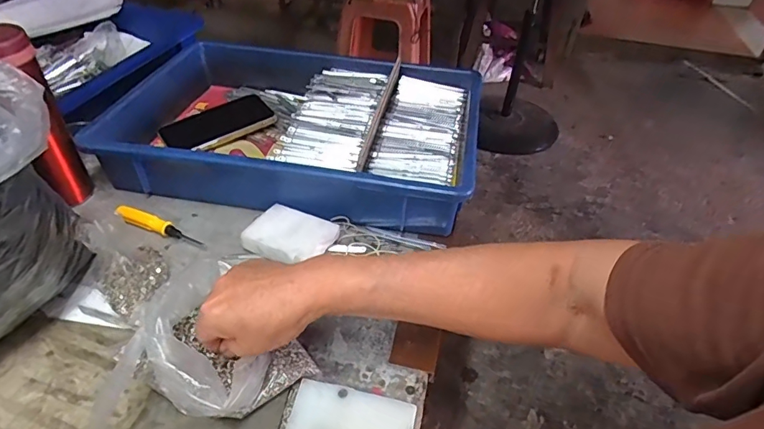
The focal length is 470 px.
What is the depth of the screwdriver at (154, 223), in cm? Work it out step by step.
Edge pixels: (115, 210), (204, 244)
Physical span parallel to the image plane ~ 10.3 cm
Span in the image = sqrt((204 - 115)**2 + (244 - 210)**2) = 95 px
Depth = focal length * physical span / span in the image = 470 * 10.3 / 95 = 51.0 cm
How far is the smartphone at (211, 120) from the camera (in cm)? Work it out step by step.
Edge pixels: (166, 146), (270, 107)
Physical span parallel to the image plane ~ 15.1 cm
Span in the image = sqrt((270 - 166)**2 + (146 - 107)**2) = 111 px
Depth = focal length * physical span / span in the image = 470 * 15.1 / 111 = 63.9 cm
